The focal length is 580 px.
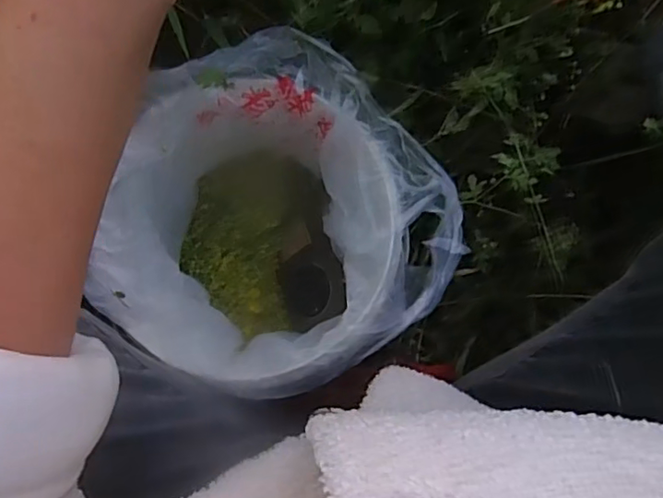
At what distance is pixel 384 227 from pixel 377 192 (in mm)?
25

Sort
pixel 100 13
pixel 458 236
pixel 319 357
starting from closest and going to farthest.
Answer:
pixel 100 13, pixel 319 357, pixel 458 236

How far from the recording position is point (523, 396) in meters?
0.398

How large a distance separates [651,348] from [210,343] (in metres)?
0.283

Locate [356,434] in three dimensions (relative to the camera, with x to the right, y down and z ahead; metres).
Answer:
(0.007, 0.057, 0.177)

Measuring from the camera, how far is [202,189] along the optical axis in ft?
1.953

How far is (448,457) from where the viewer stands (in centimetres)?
16.8

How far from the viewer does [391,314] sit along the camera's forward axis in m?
0.430

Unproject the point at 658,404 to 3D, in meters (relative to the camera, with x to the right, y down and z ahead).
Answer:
(0.178, 0.086, 0.340)

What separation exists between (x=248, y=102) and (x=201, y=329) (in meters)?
0.174

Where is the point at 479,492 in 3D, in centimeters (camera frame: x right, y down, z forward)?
(3.9, 6.5, 15.8)

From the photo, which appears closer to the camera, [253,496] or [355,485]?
[355,485]

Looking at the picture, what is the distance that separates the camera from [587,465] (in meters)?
0.168

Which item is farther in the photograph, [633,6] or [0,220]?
[633,6]

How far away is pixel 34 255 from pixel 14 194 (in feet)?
0.067

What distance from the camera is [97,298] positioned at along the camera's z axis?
1.244ft

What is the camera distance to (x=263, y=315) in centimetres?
59.6

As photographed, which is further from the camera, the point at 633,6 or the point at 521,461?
the point at 633,6

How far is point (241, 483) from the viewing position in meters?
0.226

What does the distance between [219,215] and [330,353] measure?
247 millimetres

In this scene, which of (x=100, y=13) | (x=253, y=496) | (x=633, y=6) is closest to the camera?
(x=100, y=13)

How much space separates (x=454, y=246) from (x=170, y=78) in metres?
0.242

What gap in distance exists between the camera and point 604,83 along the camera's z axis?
23.86 inches
